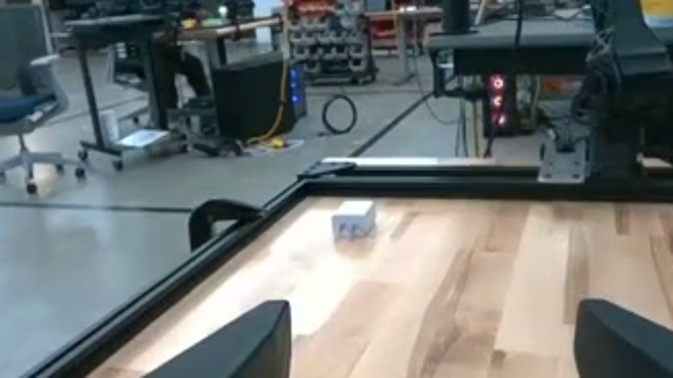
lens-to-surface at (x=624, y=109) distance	0.68 meters
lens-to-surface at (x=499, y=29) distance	1.13 meters
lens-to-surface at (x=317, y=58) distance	5.01 meters
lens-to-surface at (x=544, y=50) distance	1.01 meters
